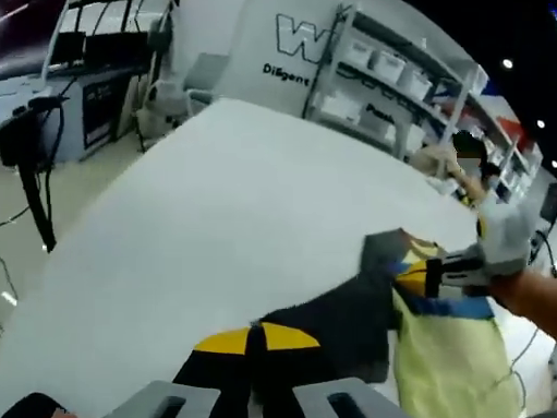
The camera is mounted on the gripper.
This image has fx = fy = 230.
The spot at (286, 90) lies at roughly 236.8 centimetres from the camera.
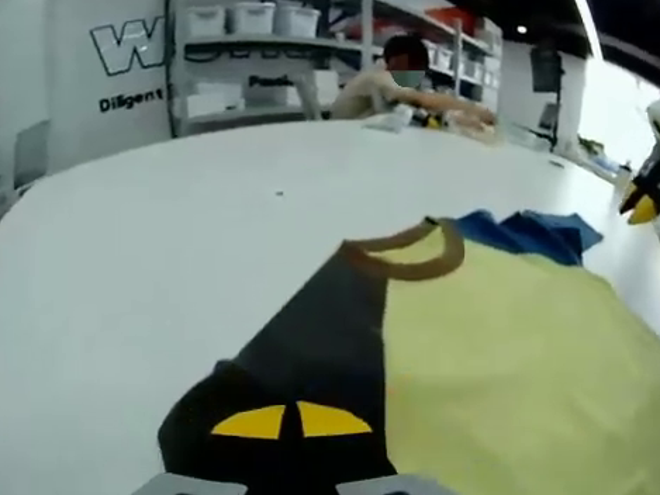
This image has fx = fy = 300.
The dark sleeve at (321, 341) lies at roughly 16.5 centimetres from the camera.
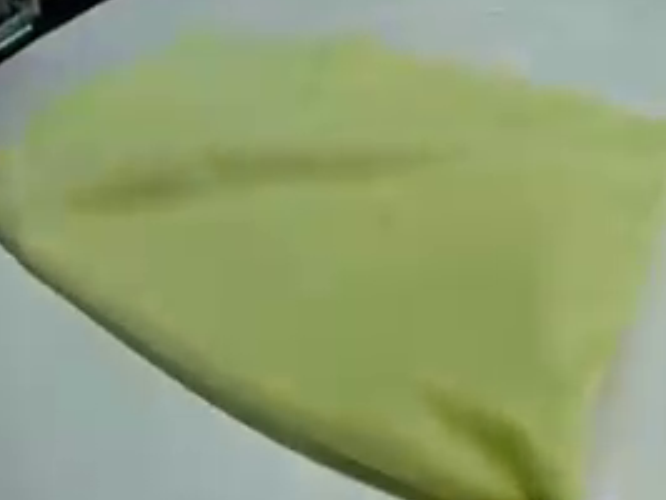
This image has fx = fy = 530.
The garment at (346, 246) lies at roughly 17.8 centimetres from the camera.
